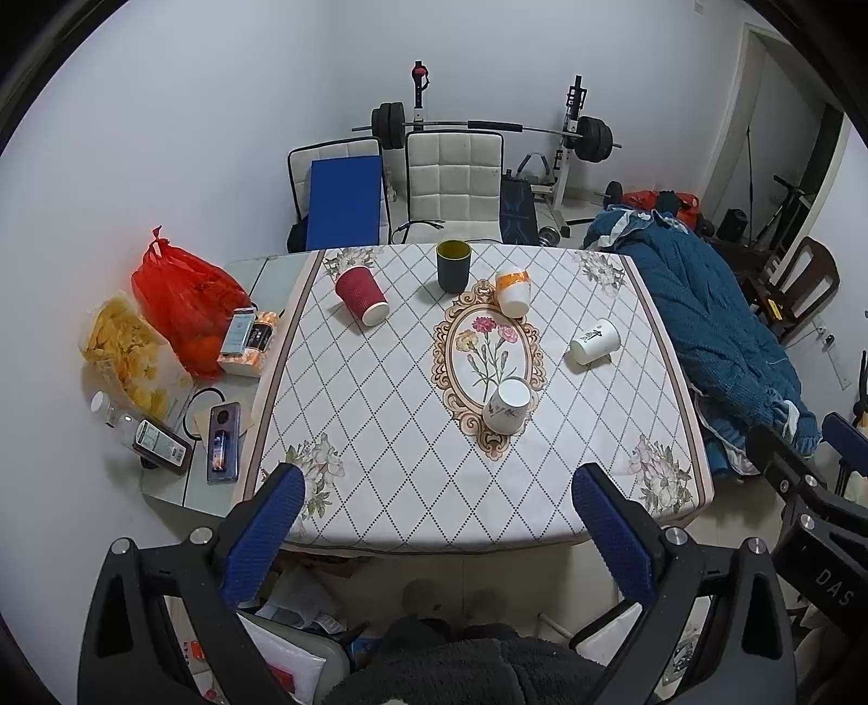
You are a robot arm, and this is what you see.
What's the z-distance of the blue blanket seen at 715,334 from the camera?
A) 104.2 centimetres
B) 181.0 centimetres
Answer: A
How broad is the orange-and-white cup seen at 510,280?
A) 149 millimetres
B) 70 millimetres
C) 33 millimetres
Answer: B
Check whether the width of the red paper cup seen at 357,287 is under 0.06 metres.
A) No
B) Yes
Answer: A
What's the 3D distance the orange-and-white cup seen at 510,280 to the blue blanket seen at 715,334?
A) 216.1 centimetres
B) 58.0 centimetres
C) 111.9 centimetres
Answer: C
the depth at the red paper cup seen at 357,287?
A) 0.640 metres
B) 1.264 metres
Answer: A
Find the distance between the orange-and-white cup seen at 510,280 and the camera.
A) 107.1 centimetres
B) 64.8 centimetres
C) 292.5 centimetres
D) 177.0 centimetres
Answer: B
